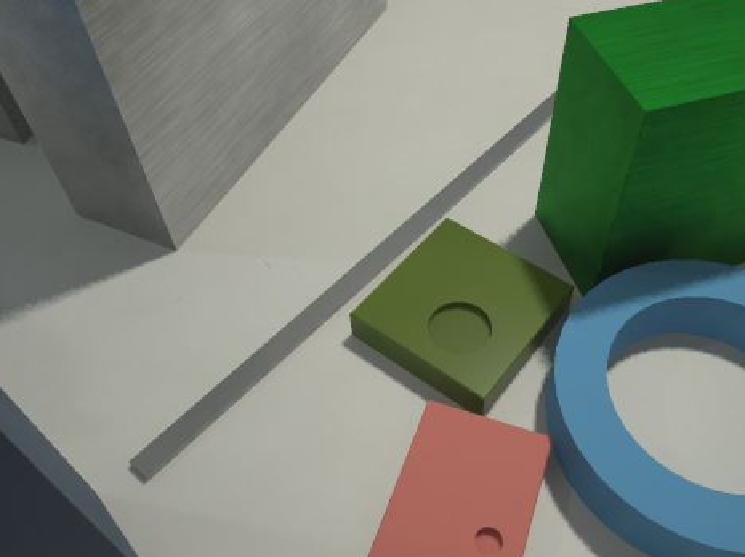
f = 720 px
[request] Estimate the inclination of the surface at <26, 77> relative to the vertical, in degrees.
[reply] 0°
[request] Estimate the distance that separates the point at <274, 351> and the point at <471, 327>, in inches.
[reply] 3.0 in
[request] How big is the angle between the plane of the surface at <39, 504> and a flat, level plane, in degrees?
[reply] 90°
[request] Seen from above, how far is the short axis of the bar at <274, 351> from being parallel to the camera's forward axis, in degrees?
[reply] 48°
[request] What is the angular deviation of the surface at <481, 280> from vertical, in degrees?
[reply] 90°
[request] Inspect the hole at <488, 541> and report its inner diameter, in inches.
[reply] 0.3 in
